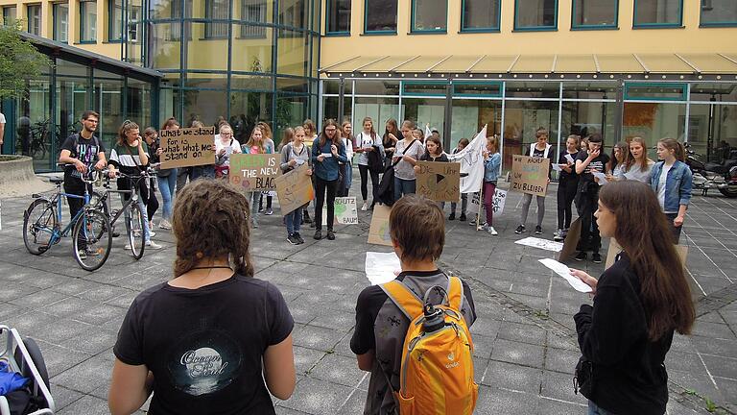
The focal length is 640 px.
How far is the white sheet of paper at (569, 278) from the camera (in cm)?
324.6
